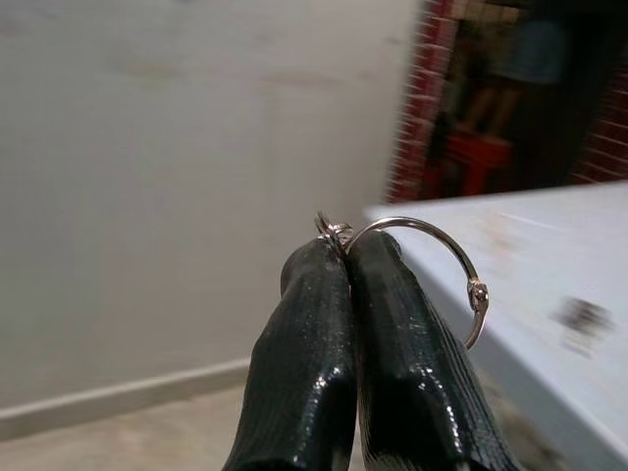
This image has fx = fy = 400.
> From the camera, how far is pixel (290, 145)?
0.854 m.
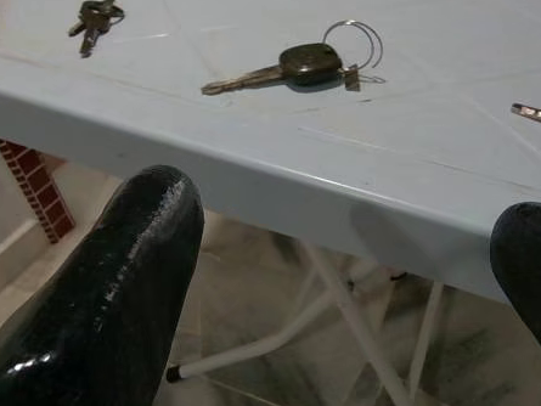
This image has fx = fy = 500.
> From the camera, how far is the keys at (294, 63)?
0.266 m.
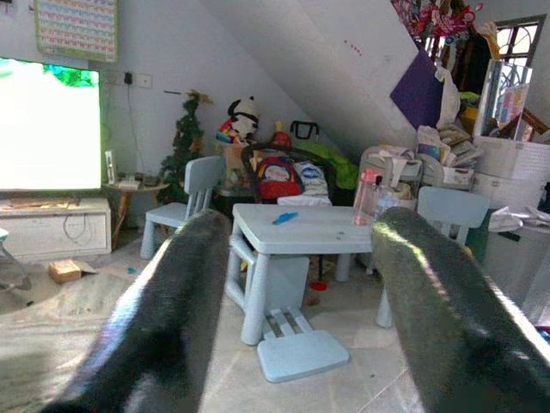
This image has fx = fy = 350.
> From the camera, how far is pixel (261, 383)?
1.205 m.
